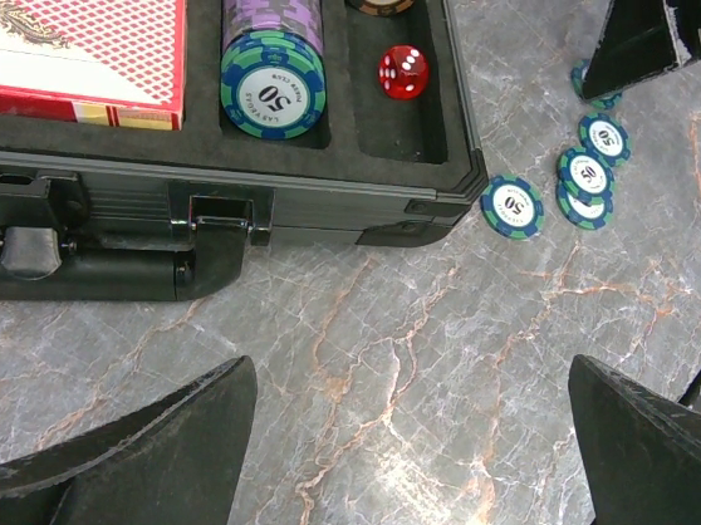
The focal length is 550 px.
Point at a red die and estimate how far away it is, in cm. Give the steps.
Position in the image: (405, 68)
Endpoints: (380, 72), (429, 72)
Apparent size = 429 - 380 = 49 px
True size ~ 2.3 cm
Depth = focal length * true size / apparent size = 550 * 2.3 / 49 = 25.8 cm
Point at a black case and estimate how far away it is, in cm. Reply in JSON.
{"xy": [190, 194], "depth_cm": 18.6}
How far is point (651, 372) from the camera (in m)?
0.313
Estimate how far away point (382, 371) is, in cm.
25.7
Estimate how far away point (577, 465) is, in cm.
27.8
